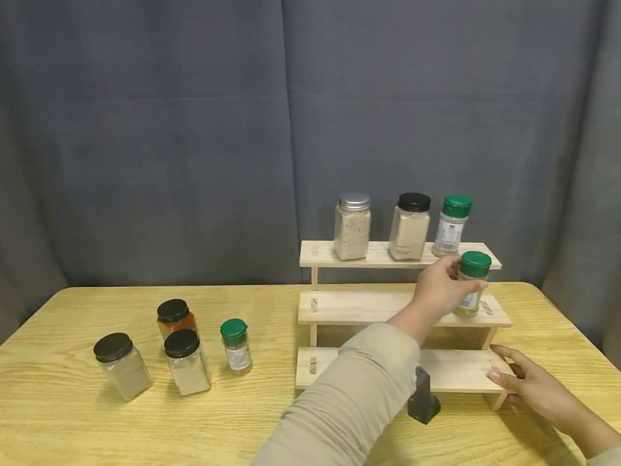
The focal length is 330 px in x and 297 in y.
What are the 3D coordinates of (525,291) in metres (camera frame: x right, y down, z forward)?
(0.435, 0.132, 0.656)

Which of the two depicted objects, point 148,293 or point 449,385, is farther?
point 148,293

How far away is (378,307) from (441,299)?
0.358 ft

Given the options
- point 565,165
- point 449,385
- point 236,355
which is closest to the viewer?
point 449,385

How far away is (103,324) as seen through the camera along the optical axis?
59.3cm

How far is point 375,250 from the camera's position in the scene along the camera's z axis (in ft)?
1.658

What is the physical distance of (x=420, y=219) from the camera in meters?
0.439

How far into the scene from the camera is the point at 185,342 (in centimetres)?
43.2

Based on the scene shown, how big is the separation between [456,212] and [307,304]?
0.832 feet

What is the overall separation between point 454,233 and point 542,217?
0.988 ft

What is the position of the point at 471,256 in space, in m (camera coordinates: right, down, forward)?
(0.209, 0.034, 0.422)

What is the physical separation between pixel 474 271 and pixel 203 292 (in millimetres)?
504

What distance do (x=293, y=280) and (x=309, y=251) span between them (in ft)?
0.600

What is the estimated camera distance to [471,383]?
0.429 metres

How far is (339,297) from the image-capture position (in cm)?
48.2

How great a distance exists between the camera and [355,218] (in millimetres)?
440

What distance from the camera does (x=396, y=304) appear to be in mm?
462

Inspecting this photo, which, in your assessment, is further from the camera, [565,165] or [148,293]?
[148,293]

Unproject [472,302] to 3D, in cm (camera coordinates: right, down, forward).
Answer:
(21.9, 10.3, 43.9)

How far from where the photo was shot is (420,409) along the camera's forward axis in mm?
320

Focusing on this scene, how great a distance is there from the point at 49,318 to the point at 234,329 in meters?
0.402

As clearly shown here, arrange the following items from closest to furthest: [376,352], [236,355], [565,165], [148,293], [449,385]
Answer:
[376,352]
[449,385]
[236,355]
[565,165]
[148,293]
